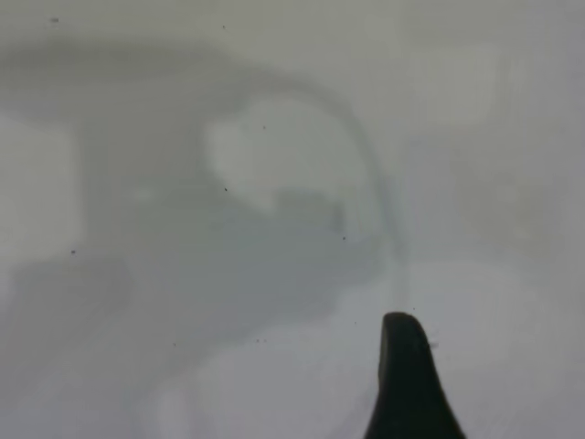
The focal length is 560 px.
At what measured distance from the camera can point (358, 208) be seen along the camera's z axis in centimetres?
25.0

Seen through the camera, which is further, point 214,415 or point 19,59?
point 214,415

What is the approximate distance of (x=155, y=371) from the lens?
0.785 feet

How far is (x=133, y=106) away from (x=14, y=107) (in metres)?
0.042

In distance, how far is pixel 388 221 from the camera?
0.255m

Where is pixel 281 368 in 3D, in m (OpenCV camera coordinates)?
(-0.008, 0.064, 0.255)

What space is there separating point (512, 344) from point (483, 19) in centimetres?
15.8

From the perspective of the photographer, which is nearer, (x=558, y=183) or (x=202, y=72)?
(x=202, y=72)

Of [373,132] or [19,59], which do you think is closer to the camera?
[19,59]

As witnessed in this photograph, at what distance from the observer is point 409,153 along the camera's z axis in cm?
25.1

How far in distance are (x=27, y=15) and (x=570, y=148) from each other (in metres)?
0.241

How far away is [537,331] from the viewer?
28.9 cm

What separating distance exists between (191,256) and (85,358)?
5.9cm

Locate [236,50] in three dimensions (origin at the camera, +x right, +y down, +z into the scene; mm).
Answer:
(-25, -70, 223)

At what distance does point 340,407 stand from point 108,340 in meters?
0.111

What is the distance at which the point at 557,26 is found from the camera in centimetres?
25.7

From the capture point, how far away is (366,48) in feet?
0.775

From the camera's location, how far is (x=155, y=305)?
234 millimetres

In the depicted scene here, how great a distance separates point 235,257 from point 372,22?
0.114 metres

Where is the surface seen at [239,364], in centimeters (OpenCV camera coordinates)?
(-2.6, 6.1, 24.9)

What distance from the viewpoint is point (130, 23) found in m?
0.211
